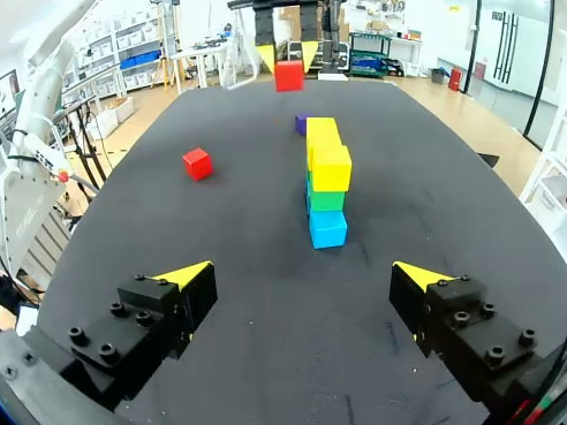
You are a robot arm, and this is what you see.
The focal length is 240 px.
For the red cube near (197, 162) to end up at the blue cube near (329, 226), does it shift right or left?
right
would the purple cube near (300, 119) travel farther from the camera or closer to it on its way to the blue cube near (329, 226)?
closer
one word, left or right: which side of the yellow cube near (331, 162) is the red cube near (197, 162) on in the picture?
left
which direction in depth does the red cube near (197, 162) travel to get to the yellow cube near (331, 162): farther from the camera or closer to it?
closer
Check this for me: is the blue cube near (329, 226) wider than 67 millimetres?
no
I need the purple cube near (300, 119) at the red cube near (197, 162). Do I move it left or right in the picture?
left
To be placed on the yellow cube near (331, 162), does the blue cube near (329, 226) have to go down or up in the frame?
up
I need to know whether the yellow cube near (331, 162) is too wide for fingers that open to 15 millimetres. Is it?
yes
